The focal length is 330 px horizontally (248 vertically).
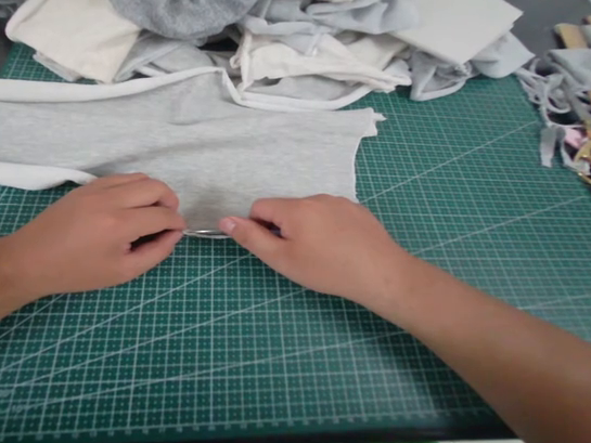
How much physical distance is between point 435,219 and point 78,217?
0.307m

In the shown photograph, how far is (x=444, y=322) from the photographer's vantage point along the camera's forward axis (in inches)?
9.00

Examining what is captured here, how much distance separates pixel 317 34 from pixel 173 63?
0.152 meters

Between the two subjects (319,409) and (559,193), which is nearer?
(319,409)

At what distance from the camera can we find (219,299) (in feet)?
0.858

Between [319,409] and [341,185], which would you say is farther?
[341,185]

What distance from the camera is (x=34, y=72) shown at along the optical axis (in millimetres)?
253

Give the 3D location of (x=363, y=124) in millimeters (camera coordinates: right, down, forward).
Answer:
(64, -122, 322)

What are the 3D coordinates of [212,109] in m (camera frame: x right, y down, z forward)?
(-0.078, -0.143, 0.295)

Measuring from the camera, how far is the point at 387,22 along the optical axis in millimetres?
332

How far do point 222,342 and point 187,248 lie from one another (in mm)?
88

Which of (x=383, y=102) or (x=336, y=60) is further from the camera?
(x=383, y=102)

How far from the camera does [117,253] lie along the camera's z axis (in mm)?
196

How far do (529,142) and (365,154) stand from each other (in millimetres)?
211

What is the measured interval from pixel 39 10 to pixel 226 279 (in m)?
0.370

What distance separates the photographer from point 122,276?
20.9 cm

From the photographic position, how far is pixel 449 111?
0.411 m

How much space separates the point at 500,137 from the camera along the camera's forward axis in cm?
42.1

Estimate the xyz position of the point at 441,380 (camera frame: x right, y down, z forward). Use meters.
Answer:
(0.098, 0.146, 0.304)

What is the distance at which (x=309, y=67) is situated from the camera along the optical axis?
320 mm

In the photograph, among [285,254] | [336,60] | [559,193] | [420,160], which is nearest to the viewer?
[285,254]

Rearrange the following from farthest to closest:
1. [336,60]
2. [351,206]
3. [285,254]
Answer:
1. [336,60]
2. [351,206]
3. [285,254]

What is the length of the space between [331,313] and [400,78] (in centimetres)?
30.9
